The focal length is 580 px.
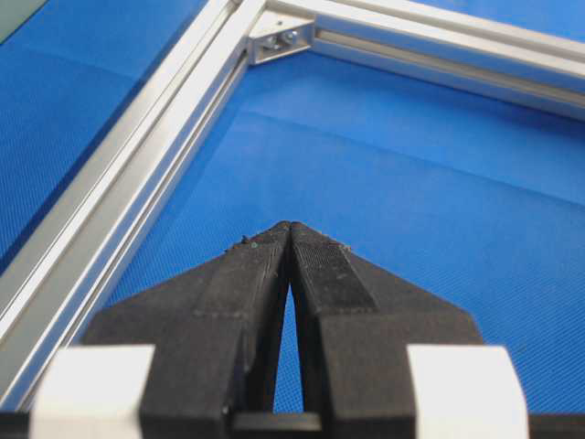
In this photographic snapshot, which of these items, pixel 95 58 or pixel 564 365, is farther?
pixel 95 58

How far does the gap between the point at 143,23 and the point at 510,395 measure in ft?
1.023

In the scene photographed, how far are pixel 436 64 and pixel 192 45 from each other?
0.409 ft

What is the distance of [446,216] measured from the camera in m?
0.254

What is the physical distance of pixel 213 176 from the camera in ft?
0.857

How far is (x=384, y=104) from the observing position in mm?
296

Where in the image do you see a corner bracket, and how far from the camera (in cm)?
[281, 37], 30.1 cm

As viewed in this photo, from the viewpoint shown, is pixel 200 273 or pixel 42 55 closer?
pixel 200 273

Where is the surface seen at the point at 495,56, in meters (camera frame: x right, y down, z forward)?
(0.106, -0.079, 0.289)

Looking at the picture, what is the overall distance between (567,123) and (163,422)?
29.5cm

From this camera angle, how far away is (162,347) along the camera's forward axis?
0.231 ft

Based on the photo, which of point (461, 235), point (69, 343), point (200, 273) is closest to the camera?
point (200, 273)

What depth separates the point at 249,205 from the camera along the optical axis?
25.3cm

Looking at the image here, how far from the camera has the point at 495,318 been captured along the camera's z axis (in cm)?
22.5

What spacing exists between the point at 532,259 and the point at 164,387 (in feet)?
0.704

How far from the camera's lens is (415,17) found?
298mm

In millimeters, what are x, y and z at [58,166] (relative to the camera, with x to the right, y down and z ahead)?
(-101, -22, 261)

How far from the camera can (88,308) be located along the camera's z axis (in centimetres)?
20.7
